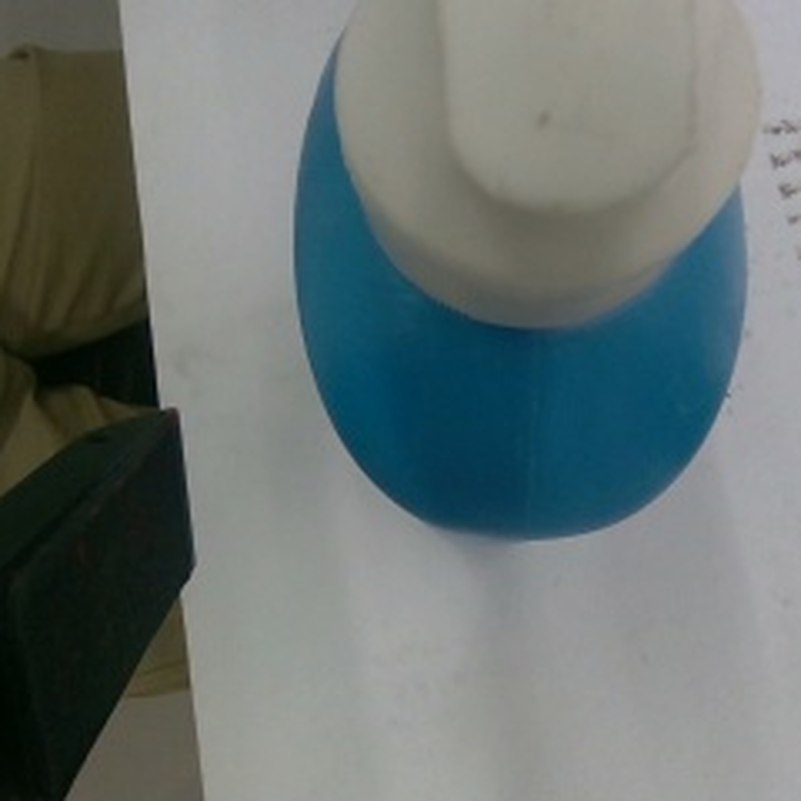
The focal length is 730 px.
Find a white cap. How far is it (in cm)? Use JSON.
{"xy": [549, 118], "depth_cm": 4.3}
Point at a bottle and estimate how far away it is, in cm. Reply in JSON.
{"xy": [522, 245], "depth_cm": 4.9}
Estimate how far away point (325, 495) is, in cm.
23.8
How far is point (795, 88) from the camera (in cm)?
25.7
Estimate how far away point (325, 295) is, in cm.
7.6
